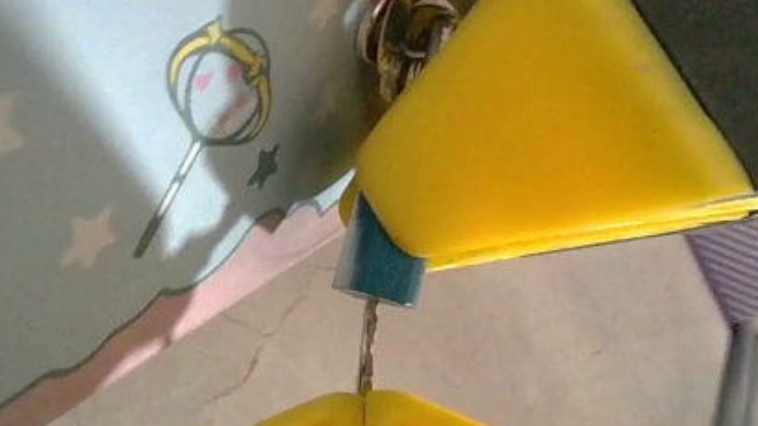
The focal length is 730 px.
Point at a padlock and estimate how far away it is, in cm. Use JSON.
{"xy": [382, 265], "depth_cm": 8.9}
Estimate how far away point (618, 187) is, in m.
0.076
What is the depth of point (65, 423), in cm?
17.0
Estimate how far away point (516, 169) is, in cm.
8.0
